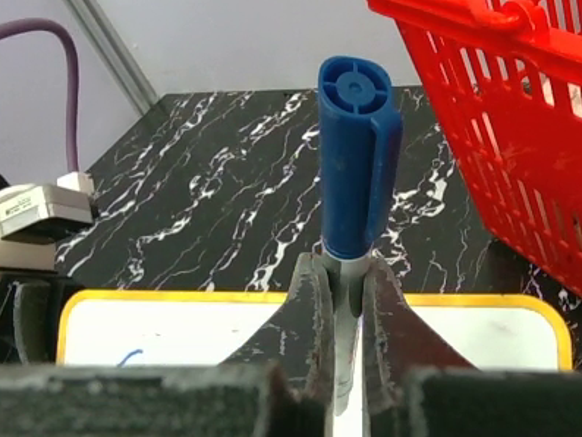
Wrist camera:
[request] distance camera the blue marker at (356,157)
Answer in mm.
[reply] 92
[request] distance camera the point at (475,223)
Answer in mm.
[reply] 490
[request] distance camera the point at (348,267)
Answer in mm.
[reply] 120
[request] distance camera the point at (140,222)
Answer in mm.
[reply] 694
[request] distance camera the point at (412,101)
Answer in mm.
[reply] 661
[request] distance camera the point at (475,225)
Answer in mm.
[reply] 489
